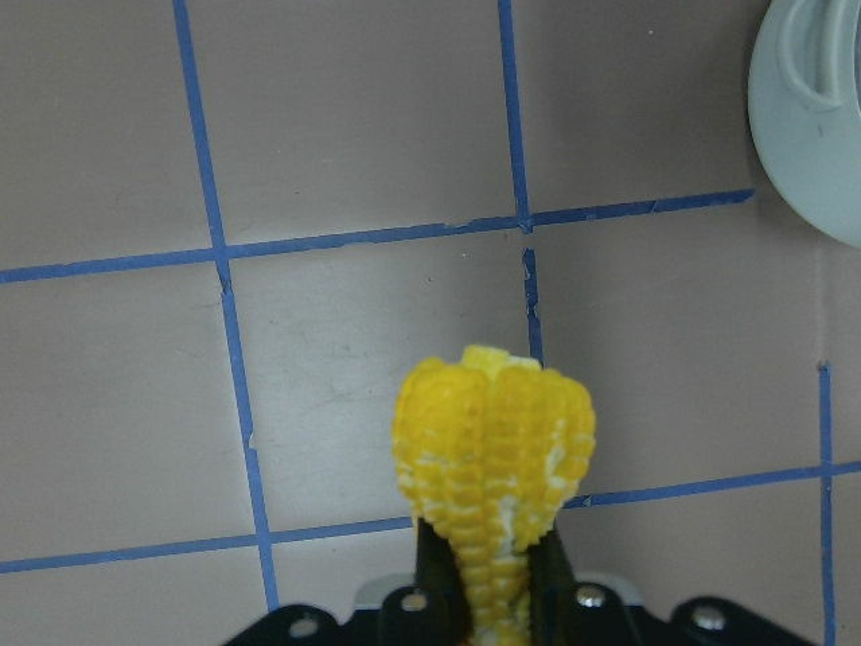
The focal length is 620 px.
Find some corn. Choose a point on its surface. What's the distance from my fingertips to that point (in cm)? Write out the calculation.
Where the fingertips would meet: at (482, 548), depth ≈ 16.0 cm
Corn: at (491, 429), depth ≈ 14.2 cm
Forward = object depth - fingertip depth = 14.2 - 16.0 = -1.8 cm
Right of the fingertips ≈ 0.1 cm
Down from the fingertips ≈ -3.4 cm
Straight-line distance = √(forward² + right² + down²) = √((-1.8)² + 0.1² + (-3.4)²) = 3.8 cm
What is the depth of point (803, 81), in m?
0.391
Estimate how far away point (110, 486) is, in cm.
50.8
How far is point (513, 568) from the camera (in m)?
0.143
